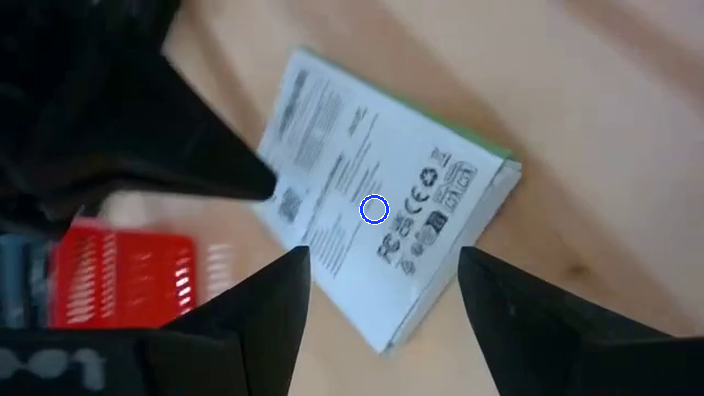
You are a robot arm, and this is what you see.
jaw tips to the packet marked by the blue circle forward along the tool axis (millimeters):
46
